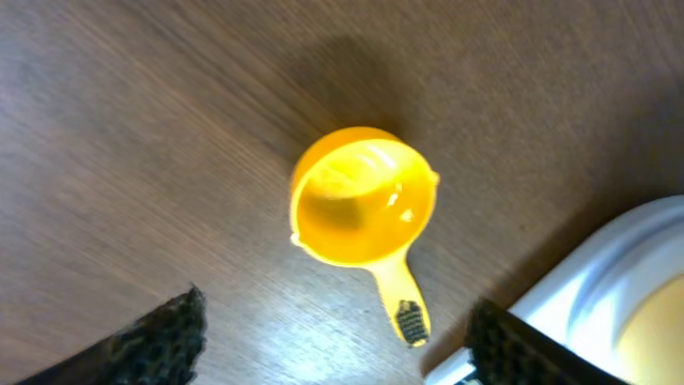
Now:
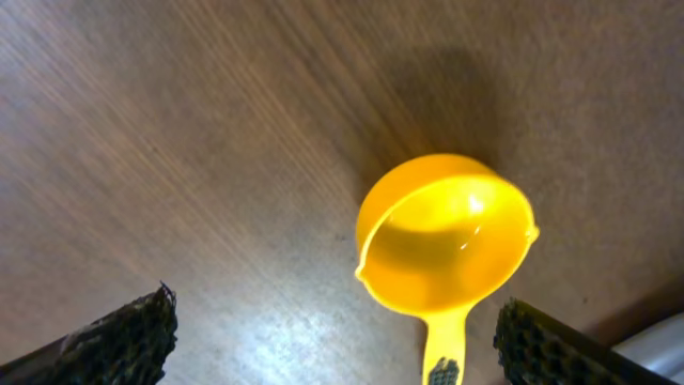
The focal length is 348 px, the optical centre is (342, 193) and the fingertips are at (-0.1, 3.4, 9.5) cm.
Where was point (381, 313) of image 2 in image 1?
[341, 273]
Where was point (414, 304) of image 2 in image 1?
[356, 257]
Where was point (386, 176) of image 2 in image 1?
[301, 157]
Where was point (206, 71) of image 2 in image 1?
[138, 103]
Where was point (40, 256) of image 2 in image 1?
[46, 282]
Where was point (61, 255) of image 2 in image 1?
[63, 278]
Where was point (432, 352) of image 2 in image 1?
[388, 296]
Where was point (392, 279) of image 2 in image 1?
[332, 240]
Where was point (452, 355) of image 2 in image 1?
[409, 297]
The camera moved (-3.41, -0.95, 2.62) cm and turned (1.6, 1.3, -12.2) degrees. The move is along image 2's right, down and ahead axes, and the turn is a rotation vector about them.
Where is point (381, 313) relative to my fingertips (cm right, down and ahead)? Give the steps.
In image 1: (341, 273)
Lens distortion: small
Without the rotation = (341, 273) rotated by (-1.6, -1.3, 12.2) degrees = (315, 280)
Shift in x = 315 - 381 = -66 px
Pixels from centre = 315 - 342 = -27 px
Depth = (focal length × move right - pixels from centre × move ahead) / shift = (348 × (-3.41) - (-27) × 2.62) / (-66) = (-1186.68 - (-70.74)) / (-66) = -1115.94 / (-66) = 16.9 cm
Right of the camera = (x - centre x) × depth / focal length = (381 - 342) × 16.9 / 348 = 1.9 cm
Down from the camera = (y - centre y) × depth / focal length = (313 - 193) × 16.9 / 348 = 5.8 cm
From the fingertips = (right, down, depth) - fingertips = (1.9, 5.8, 16.9) - (-0.1, 3.4, 9.5) = (2.0, 2.4, 7.4) cm
Is that point where the fingertips would close? no
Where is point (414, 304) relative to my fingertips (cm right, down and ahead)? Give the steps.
In image 1: (356, 257)
Lens distortion: small
Without the rotation = (356, 257) rotated by (-1.6, -1.3, 12.2) degrees = (333, 268)
Shift in x = 333 - 414 = -81 px
Pixels from centre = 333 - 342 = -9 px
Depth = (focal length × move right - pixels from centre × move ahead) / shift = (348 × (-3.41) - (-9) × 2.62) / (-81) = (-1186.68 - (-23.58)) / (-81) = -1163.1 / (-81) = 14.4 cm
Right of the camera = (x - centre x) × depth / focal length = (414 - 342) × 14.4 / 348 = 3.0 cm
Down from the camera = (y - centre y) × depth / focal length = (304 - 193) × 14.4 / 348 = 4.6 cm
From the fingertips = (right, down, depth) - fingertips = (3.0, 4.6, 14.4) - (-0.1, 3.4, 9.5) = (3.1, 1.2, 4.9) cm
Is that point where the fingertips would close? no
